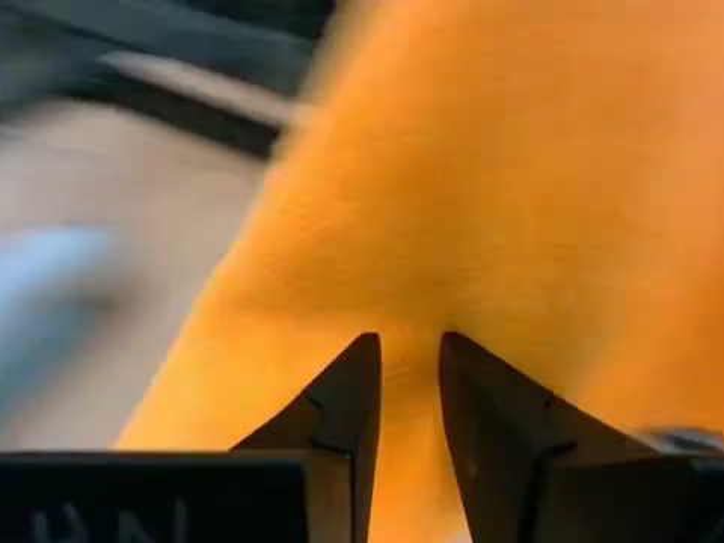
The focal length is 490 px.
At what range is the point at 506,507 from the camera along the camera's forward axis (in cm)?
6.8

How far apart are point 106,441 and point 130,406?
0.028 meters

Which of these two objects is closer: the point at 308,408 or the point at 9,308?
the point at 308,408

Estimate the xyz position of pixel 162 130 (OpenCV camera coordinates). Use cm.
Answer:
(-25.3, -17.9, 61.9)

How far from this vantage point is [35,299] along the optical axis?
0.308 meters

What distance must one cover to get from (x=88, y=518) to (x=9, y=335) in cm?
32.0

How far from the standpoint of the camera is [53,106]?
0.607 metres

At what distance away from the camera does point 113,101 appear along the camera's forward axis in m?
0.633

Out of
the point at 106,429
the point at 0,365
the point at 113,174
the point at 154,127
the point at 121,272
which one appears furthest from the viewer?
the point at 154,127

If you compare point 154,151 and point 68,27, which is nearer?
point 154,151

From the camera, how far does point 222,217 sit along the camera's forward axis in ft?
1.677

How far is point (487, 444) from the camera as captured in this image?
0.074 meters

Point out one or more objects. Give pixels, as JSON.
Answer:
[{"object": "orange towel", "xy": [404, 308]}]

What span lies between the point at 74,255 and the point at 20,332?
6.5 centimetres

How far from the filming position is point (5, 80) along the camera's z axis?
2.068 ft

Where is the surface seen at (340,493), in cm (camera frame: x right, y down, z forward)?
(-0.2, 2.3, 5.0)

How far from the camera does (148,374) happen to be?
1.183ft

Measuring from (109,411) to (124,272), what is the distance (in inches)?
5.56
